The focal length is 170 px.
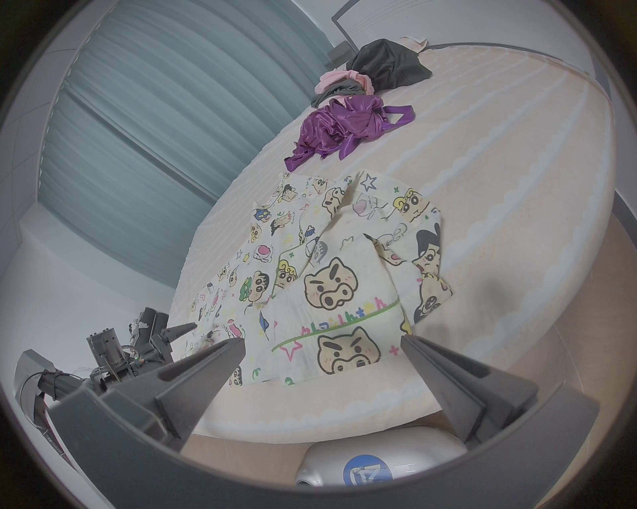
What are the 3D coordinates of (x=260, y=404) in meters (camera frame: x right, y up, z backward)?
(-0.073, -0.192, -0.170)

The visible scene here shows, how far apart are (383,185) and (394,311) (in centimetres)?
15.3

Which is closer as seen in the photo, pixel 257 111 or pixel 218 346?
pixel 218 346

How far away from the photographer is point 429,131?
0.681ft

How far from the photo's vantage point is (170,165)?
43.97 inches

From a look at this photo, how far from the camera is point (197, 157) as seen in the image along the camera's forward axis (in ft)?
3.826

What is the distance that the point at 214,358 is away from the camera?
0.061m

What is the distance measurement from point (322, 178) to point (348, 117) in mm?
123

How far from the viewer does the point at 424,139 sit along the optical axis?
0.207 metres

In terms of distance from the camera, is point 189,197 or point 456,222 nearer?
point 456,222

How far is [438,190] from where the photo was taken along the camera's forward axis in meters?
0.163

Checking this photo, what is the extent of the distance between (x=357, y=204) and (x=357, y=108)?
0.232 m

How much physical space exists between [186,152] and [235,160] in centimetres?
44.8

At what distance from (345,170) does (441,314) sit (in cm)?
27.5

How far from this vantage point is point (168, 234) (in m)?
1.493

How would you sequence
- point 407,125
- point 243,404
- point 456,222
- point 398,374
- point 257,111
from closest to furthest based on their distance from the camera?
1. point 398,374
2. point 456,222
3. point 243,404
4. point 407,125
5. point 257,111

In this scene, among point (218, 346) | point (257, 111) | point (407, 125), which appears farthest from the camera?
point (257, 111)

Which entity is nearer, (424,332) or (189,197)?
(424,332)

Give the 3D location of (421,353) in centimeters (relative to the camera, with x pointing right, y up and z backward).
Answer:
(4.9, -4.7, -6.7)

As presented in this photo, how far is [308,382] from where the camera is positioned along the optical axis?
0.496 feet

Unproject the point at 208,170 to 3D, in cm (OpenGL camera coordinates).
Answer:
(-97.2, 74.7, -127.3)

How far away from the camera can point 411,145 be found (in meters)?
0.219

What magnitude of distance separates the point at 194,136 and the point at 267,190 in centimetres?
127.4
